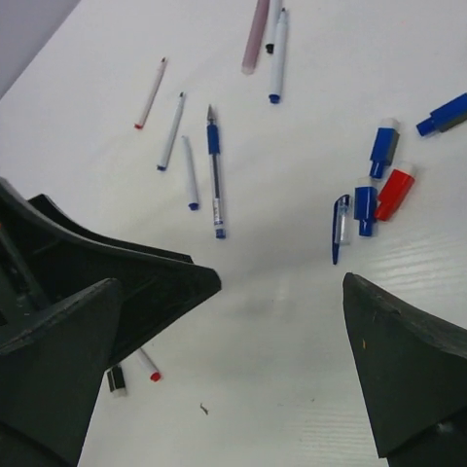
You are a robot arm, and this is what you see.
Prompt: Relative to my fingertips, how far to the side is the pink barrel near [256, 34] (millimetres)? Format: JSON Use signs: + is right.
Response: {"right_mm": 18}

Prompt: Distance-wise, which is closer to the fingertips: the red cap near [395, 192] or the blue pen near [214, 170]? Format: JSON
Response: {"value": "red cap"}

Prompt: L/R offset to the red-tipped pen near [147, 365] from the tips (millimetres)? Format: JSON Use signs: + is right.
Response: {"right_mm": -95}

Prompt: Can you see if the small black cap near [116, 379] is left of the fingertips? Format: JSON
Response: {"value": true}

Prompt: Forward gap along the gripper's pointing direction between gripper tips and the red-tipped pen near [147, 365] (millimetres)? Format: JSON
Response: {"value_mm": 73}

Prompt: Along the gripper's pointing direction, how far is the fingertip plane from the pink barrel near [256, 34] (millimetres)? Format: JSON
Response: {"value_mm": 289}

